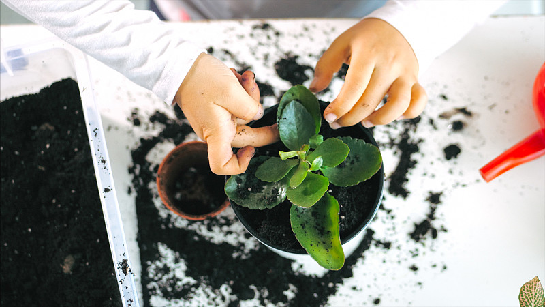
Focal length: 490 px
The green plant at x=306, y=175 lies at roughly 35 cm from the camera.
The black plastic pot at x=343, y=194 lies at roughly 39 cm from the camera.
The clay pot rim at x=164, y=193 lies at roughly 45 cm from the camera.
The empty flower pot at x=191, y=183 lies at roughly 48 cm from the camera.
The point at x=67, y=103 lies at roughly 48 cm from the camera.
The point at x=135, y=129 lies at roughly 49 cm from the camera.
